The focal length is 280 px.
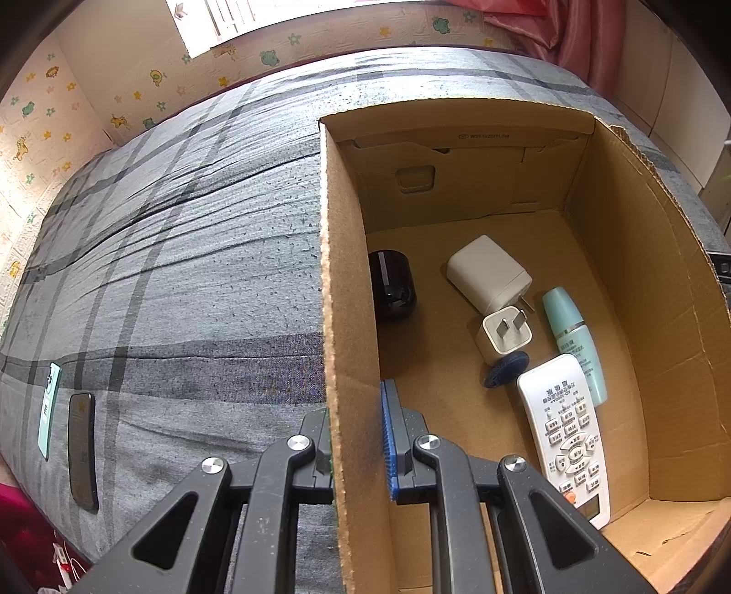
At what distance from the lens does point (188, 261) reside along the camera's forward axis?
0.28 meters

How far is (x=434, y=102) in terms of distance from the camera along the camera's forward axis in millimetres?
132

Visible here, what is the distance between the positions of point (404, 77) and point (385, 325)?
1.772 feet

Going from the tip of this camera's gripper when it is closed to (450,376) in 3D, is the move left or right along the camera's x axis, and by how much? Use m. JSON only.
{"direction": "right", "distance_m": 0.059}

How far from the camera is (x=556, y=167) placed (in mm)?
168

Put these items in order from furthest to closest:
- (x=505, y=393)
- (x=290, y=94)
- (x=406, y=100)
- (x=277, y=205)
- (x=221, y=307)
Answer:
(x=290, y=94)
(x=277, y=205)
(x=221, y=307)
(x=505, y=393)
(x=406, y=100)

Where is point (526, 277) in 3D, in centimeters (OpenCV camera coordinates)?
(11.2, -2.6, 16.5)

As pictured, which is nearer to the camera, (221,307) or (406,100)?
(406,100)

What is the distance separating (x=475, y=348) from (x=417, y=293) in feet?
0.19

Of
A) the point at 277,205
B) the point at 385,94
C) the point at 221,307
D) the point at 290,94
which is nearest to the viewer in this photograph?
the point at 221,307

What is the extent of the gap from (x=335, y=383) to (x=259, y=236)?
234 mm

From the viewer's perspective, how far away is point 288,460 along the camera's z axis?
0.233ft

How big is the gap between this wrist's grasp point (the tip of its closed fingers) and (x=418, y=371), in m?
0.06

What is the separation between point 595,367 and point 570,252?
0.11 metres

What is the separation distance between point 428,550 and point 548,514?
0.421ft

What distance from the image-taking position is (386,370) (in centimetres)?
18.3

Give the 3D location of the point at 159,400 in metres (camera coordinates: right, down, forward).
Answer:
(-0.183, 0.077, 0.201)

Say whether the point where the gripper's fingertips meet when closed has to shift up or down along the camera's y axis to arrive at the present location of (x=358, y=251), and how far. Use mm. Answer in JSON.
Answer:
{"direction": "up", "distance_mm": 65}

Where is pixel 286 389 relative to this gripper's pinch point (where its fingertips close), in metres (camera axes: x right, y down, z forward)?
(-0.052, 0.017, 0.059)

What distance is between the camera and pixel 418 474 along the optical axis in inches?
2.76

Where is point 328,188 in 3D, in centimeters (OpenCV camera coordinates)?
(-1.4, -5.6, 11.4)

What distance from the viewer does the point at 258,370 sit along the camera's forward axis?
199 millimetres

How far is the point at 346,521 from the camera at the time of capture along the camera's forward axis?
60mm

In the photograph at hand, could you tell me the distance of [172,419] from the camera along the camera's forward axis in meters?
0.19

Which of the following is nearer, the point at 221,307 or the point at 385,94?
the point at 221,307

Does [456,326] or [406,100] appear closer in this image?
[406,100]

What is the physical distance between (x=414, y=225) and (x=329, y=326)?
176mm
